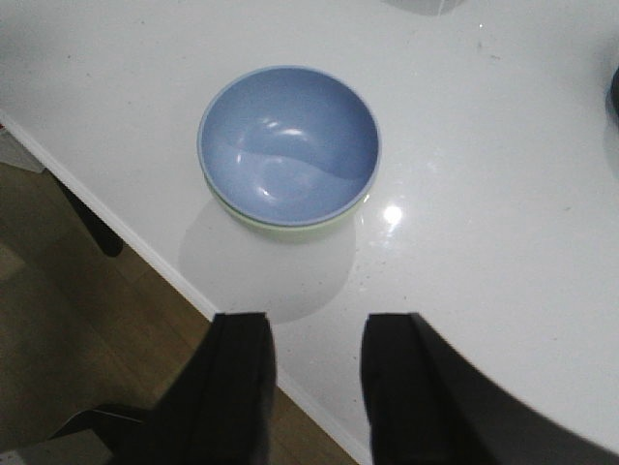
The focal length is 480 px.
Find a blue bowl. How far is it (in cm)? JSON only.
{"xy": [288, 138], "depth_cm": 40.7}
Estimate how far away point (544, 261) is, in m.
0.38
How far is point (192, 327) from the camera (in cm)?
116.2
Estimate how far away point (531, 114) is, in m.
0.46
